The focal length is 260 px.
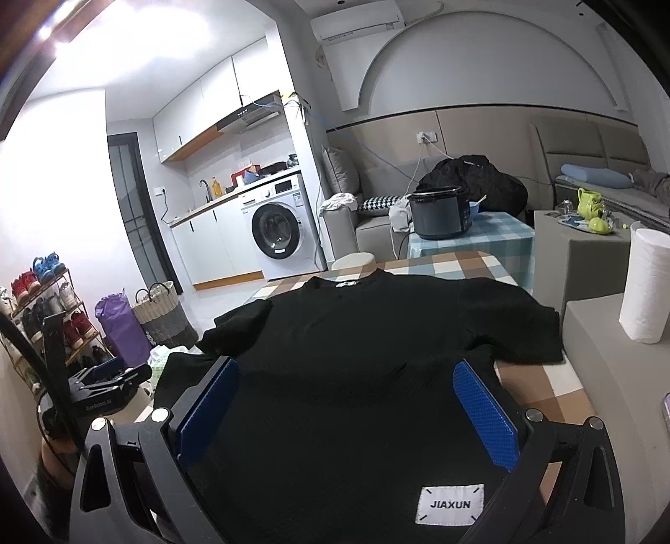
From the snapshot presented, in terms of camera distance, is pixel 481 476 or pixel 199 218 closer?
pixel 481 476

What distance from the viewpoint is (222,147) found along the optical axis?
2762 mm

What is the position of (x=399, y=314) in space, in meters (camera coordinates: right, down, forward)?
(0.097, 0.044, 0.460)

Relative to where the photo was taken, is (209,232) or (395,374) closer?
(395,374)

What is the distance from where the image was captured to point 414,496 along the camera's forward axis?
169mm

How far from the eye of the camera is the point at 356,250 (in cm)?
206.6

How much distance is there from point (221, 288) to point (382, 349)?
3.175 meters

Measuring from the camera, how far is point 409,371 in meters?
0.322

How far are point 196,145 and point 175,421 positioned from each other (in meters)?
3.729

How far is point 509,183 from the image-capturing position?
150.6 cm

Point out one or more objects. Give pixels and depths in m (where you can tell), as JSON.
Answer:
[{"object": "white JIAXUN label", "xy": [451, 503]}, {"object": "rice cooker", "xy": [440, 211], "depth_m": 1.094}, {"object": "paper towel roll", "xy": [643, 285]}, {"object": "checked table", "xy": [460, 263], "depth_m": 0.619}, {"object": "black ribbed T-shirt", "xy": [369, 356], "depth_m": 0.377}]

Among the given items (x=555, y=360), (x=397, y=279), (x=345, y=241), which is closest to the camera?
(x=555, y=360)

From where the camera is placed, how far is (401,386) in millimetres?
304

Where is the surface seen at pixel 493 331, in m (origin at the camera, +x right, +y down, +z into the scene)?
(0.219, 0.061, 0.335)

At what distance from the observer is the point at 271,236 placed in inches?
95.53

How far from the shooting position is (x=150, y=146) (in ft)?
7.533

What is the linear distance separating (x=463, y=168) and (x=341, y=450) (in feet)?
7.174

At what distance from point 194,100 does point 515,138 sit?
12.713 feet
